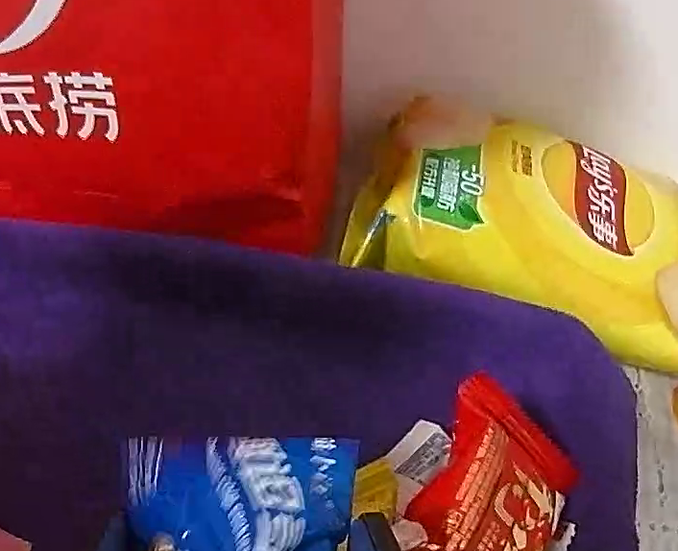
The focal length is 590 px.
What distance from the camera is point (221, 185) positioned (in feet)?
0.659

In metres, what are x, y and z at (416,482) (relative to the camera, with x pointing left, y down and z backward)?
(-0.025, 0.062, -0.172)

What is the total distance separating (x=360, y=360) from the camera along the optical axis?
21.4 centimetres

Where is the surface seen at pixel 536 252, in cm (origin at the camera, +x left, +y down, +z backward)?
(-7.8, -1.1, -22.5)

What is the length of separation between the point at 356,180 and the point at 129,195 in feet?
0.341

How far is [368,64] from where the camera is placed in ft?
0.917

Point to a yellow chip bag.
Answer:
[544,232]

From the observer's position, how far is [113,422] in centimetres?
19.4

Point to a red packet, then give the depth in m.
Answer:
(486,501), 0.138 m

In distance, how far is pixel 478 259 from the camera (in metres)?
0.221

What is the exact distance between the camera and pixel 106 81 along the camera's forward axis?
176 mm

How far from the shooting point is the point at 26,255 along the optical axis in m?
0.222

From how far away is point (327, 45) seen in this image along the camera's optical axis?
0.193 m

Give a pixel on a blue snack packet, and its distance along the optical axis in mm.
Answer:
(236, 520), 103 mm

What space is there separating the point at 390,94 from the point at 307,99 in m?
0.126

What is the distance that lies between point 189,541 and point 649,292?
0.690ft

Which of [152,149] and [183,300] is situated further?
[183,300]

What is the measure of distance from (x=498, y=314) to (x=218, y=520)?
136mm

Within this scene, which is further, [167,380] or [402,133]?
[402,133]

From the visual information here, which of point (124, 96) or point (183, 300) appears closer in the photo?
point (124, 96)
